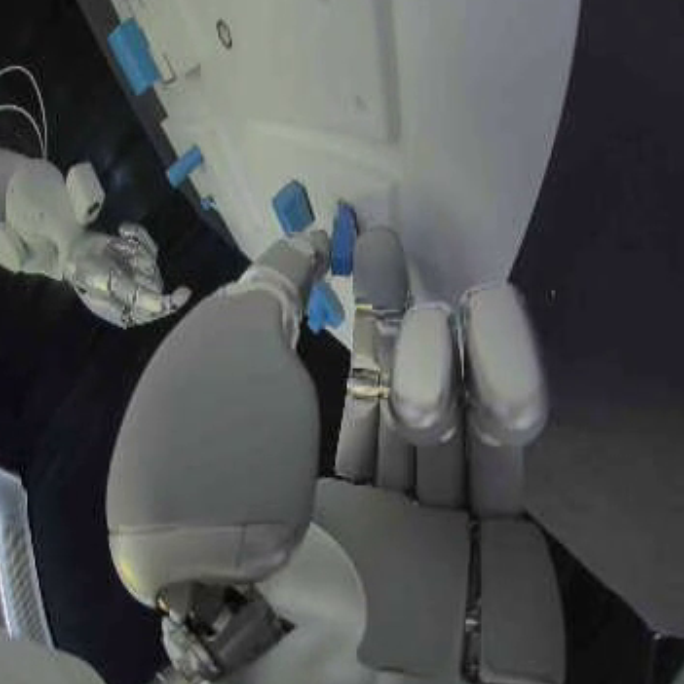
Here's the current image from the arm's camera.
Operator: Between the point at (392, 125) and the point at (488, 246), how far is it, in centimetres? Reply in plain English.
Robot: The vector from the point at (488, 246) to the point at (392, 125) has a length of 4.8 centimeters.
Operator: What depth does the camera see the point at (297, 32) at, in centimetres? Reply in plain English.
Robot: Measured from the camera, the point at (297, 32) is 6.9 centimeters away.
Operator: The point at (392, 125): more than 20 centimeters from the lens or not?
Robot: no
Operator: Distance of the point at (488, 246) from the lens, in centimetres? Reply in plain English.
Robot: The depth of the point at (488, 246) is 8.6 centimeters.
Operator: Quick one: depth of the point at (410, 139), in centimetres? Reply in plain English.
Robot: In camera coordinates, the point at (410, 139) has a depth of 7.8 centimeters.
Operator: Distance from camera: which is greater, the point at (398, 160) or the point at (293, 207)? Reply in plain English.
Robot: Depth comparison of the point at (398, 160) and the point at (293, 207): the farther is the point at (293, 207).
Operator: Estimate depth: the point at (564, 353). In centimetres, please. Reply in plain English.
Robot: From the lens, the point at (564, 353) is about 9.7 centimeters away.
